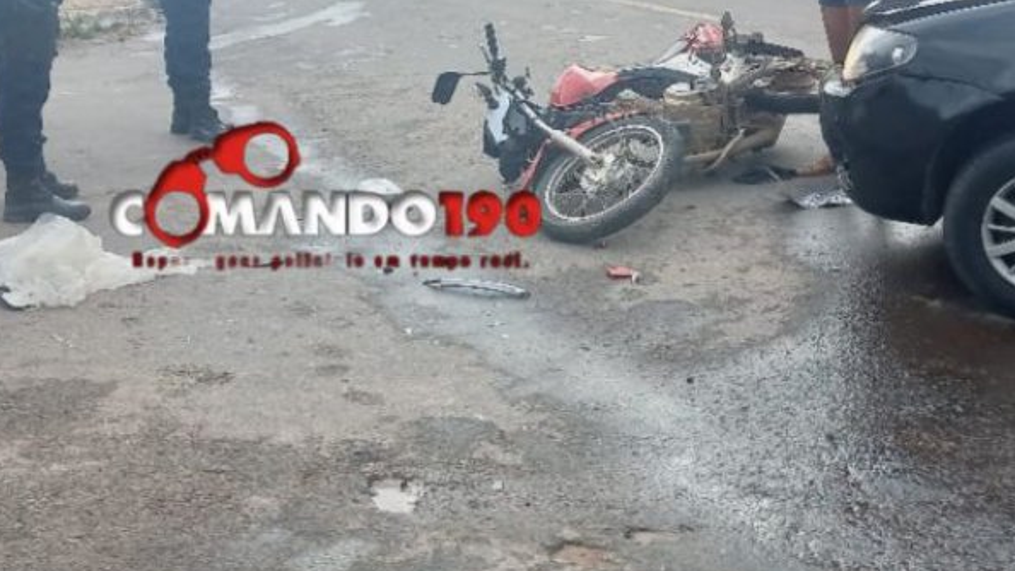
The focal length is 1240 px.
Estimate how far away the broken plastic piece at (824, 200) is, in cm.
567.6
